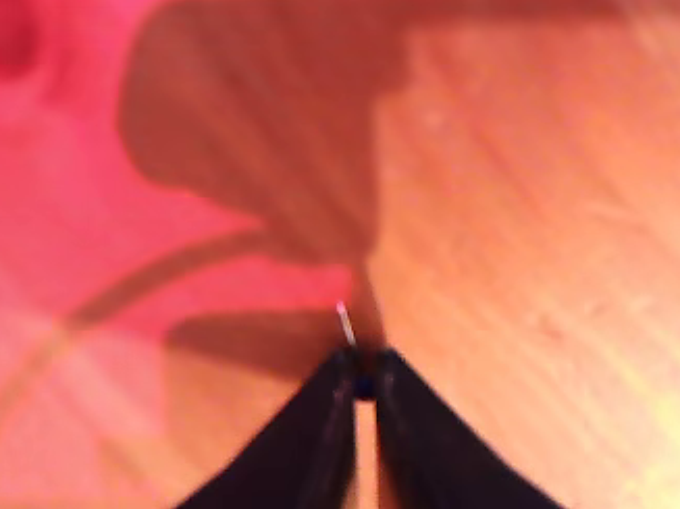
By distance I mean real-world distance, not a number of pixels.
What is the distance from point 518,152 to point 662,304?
0.099 feet

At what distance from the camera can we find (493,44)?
120 millimetres

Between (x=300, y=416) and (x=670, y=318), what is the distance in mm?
56

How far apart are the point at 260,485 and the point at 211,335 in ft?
0.142

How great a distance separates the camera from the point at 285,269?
132 millimetres

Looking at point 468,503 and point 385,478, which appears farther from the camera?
point 385,478

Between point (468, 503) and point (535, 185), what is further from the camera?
point (535, 185)

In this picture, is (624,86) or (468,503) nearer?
(468,503)

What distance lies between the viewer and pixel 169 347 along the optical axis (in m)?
0.136

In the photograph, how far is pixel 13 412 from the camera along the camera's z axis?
141 millimetres

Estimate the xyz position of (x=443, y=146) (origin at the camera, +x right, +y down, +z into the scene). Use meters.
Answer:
(0.014, -0.014, 0.125)

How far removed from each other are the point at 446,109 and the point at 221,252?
37mm

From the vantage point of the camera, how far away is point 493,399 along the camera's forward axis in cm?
13.9

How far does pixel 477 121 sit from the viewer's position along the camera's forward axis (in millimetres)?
123

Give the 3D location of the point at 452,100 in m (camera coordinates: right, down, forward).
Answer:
(0.015, -0.020, 0.122)

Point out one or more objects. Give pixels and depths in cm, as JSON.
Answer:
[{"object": "pin", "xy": [346, 325], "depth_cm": 13.5}]

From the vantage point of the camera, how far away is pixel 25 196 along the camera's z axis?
128mm

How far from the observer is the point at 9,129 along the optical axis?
125 millimetres
